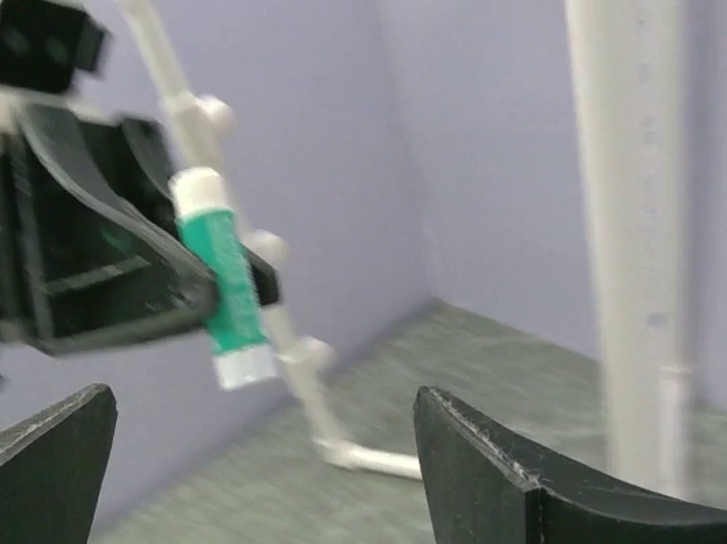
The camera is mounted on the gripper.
Along the line the hand is pointing, how far ahead of the fingertips does the green glue stick at (242, 353) lie?
a. 35 mm b. 54 mm c. 23 mm
a

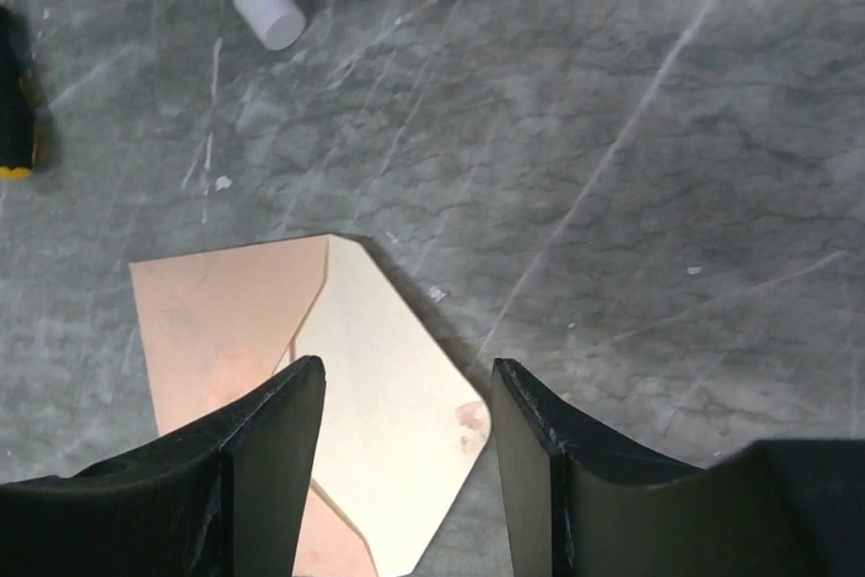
Along the line the hand is pointing, how far ahead of the fingertips does the envelope at (252, 306) lie?
a. 26 mm b. 46 mm c. 79 mm
c

